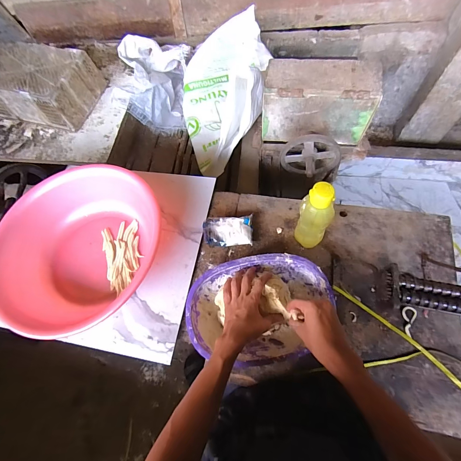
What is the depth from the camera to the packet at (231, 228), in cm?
72.4
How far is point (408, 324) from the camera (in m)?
0.608
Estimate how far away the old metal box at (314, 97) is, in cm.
94.8
